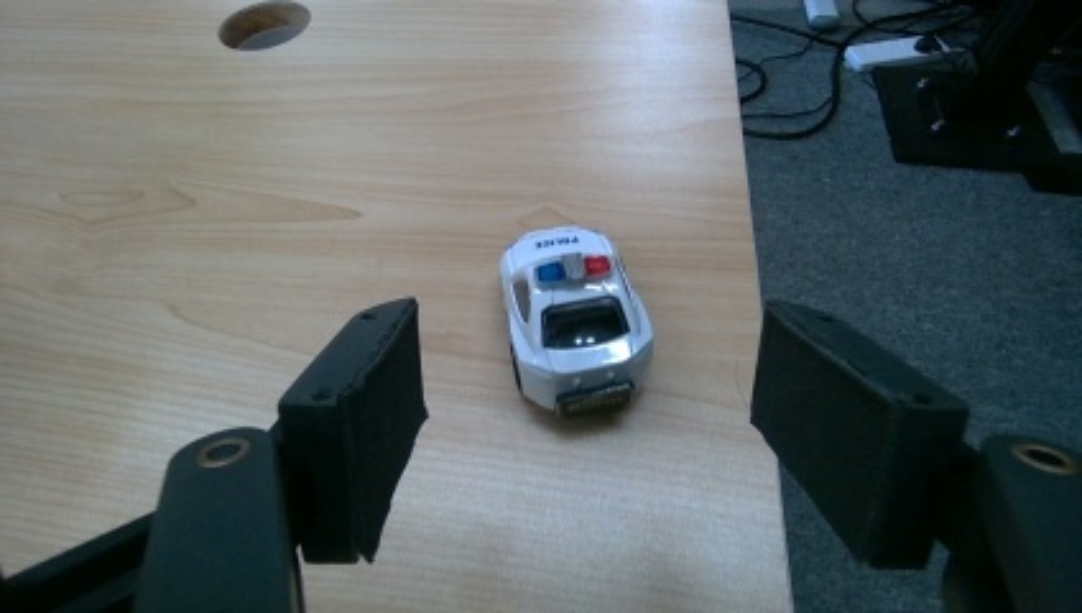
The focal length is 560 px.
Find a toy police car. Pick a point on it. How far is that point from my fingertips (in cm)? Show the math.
Where the fingertips would meet: at (583, 338), depth ≈ 11.2 cm
Toy police car: at (575, 312), depth ≈ 15.3 cm
Forward = object depth − fingertip depth = 15.3 − 11.2 = 4.1 cm
Right of the fingertips ≈ 0.1 cm
Down from the fingertips ≈ -0.5 cm
Distance = √(forward² + right² + down²) = √(4.1² + 0.1² + (-0.5)²) = 4.1 cm
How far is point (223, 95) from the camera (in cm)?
26.6
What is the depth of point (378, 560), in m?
0.148
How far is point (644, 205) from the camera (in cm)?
21.5
